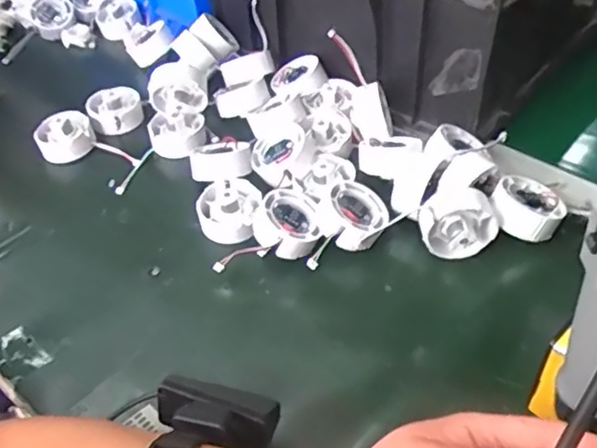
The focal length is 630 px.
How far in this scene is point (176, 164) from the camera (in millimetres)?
599

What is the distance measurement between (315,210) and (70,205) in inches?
9.11

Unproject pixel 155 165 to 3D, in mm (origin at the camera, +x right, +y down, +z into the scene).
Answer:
(-140, -57, 608)

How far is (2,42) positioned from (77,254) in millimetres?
423

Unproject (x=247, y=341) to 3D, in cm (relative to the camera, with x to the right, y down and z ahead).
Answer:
(-3.7, 8.5, 45.3)

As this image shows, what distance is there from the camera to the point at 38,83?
73.6 cm

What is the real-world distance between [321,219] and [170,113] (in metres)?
0.206

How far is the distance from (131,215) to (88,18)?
0.376 m

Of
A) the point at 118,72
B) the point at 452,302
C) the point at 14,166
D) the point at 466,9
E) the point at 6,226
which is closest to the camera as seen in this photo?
the point at 452,302

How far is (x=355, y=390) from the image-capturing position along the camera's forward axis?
0.423 m

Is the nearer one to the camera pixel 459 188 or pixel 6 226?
pixel 459 188

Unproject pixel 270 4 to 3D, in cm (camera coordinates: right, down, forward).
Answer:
(-2.9, -22.5, 64.6)

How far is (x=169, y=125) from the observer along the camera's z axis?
61.4 cm

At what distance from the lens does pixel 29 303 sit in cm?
50.4

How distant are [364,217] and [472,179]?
0.087 metres

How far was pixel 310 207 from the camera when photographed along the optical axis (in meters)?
0.514

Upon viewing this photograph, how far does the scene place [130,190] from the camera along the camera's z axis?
0.583m

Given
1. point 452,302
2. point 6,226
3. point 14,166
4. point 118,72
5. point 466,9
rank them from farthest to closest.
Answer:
point 118,72, point 14,166, point 6,226, point 466,9, point 452,302

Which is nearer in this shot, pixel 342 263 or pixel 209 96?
pixel 342 263

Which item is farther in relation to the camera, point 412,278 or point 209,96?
point 209,96

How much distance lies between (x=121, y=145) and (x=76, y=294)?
219 mm

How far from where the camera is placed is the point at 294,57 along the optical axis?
65.4 centimetres

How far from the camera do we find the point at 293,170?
0.545 meters
